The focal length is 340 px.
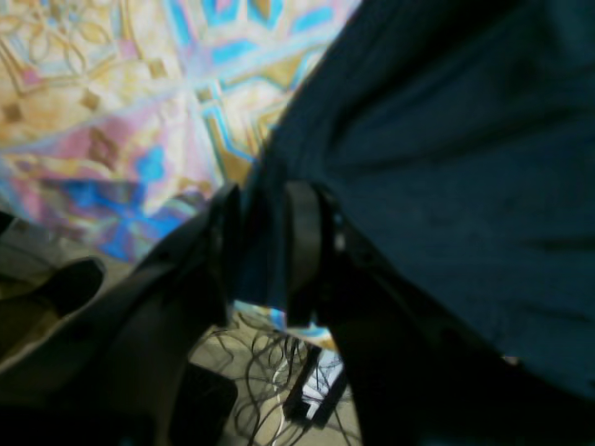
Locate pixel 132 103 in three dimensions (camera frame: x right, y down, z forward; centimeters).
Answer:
(-7.5, -5.4, 14.8)

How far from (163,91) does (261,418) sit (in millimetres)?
1106

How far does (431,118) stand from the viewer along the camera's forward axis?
163mm

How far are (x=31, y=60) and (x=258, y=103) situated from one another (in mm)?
102

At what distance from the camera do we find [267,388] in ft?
3.35

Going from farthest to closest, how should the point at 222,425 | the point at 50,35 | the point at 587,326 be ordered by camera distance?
1. the point at 222,425
2. the point at 587,326
3. the point at 50,35

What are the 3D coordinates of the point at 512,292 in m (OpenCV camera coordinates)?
(0.107, 0.035, 0.176)

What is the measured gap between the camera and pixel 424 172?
16.4cm

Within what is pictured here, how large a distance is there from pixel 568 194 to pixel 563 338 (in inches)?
2.96

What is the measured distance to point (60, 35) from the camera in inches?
5.56

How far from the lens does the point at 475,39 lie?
6.25 inches

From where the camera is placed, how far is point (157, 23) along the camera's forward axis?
0.481 feet

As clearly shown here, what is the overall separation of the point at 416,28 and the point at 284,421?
1130mm

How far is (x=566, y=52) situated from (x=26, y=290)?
96.4 cm

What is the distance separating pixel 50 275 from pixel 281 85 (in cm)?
89.7

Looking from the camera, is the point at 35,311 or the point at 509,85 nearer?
the point at 509,85

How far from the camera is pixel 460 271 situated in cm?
17.0

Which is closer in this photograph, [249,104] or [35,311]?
[249,104]

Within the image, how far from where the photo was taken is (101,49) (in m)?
0.14

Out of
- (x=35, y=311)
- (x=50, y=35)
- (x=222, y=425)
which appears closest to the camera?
(x=50, y=35)

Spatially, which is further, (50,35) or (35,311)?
(35,311)

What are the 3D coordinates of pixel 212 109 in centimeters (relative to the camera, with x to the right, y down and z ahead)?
(-4.0, -5.2, 15.3)

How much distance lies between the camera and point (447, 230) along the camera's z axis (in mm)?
166
